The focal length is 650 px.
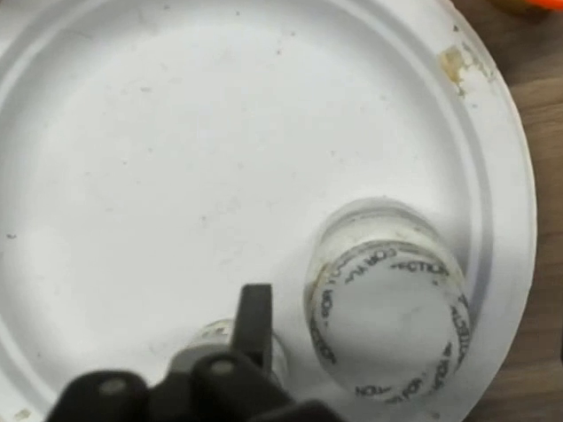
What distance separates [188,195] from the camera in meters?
0.244

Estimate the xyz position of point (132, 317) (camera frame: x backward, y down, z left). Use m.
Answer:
(-0.253, 0.042, 0.058)

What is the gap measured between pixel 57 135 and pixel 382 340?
14.9cm

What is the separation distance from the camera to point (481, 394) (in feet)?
0.748

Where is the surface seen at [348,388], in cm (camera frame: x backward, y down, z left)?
(-16.2, 4.5, -1.7)

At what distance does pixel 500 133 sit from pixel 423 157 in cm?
2.9

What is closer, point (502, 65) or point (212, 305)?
point (502, 65)

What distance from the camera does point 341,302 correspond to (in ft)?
0.520

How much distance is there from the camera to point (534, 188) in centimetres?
21.7

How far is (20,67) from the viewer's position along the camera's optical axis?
227mm

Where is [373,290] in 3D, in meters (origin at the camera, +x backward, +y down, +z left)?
(-0.157, 0.019, -0.022)

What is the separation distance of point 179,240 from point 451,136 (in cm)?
10.7

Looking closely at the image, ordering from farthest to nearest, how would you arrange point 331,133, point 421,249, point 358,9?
point 331,133 > point 358,9 > point 421,249

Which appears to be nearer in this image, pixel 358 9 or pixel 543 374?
pixel 358 9

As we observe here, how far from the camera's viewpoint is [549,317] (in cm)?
23.9

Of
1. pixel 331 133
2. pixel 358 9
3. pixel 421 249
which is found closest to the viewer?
pixel 421 249

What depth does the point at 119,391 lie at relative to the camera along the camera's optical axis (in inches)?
4.32

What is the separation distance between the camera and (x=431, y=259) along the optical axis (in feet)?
0.530

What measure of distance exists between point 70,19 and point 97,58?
17mm

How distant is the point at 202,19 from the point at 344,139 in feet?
0.214

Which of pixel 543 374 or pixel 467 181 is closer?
pixel 467 181

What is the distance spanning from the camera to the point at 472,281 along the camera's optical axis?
226mm

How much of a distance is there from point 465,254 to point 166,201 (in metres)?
0.111
